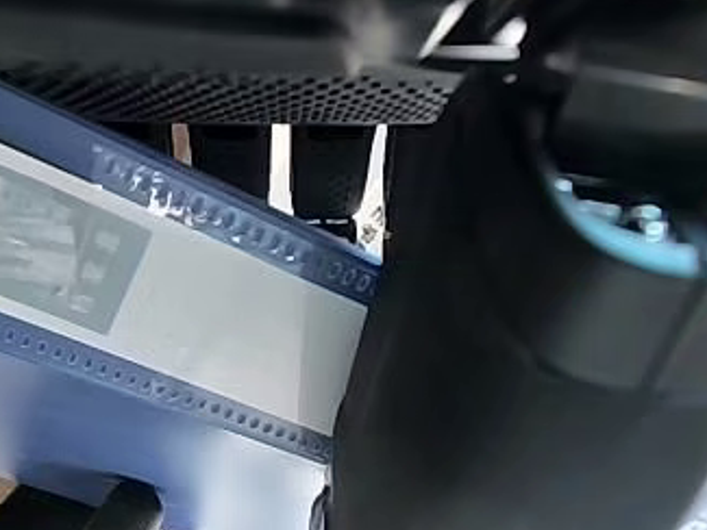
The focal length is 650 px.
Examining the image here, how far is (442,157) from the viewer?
62 mm

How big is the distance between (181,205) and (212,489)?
0.08 metres

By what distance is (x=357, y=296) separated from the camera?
84 mm

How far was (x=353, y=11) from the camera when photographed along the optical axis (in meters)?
0.06

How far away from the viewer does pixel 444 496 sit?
0.06 m

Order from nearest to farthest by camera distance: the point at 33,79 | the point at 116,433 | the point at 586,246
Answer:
the point at 586,246, the point at 33,79, the point at 116,433

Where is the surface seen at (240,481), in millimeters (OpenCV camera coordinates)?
(-22, 42, 123)

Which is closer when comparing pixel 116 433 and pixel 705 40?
pixel 705 40

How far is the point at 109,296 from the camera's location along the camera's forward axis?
0.09m

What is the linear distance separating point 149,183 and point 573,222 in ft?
0.17

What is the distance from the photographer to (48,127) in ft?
0.25

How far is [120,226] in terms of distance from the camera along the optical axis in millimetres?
84

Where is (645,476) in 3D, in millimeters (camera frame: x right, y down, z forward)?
(25, 18, 58)

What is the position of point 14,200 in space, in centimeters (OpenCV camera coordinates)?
(-4.4, -0.9, 8.2)

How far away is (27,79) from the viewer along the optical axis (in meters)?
0.07

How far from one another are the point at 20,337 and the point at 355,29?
0.230 feet

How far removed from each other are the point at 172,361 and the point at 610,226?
0.07 m

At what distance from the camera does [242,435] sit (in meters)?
0.11

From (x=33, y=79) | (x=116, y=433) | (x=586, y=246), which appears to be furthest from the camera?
(x=116, y=433)

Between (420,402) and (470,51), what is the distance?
1.32 inches

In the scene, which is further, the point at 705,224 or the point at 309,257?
the point at 309,257

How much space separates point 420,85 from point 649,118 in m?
0.03

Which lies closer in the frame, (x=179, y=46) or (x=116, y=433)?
(x=179, y=46)
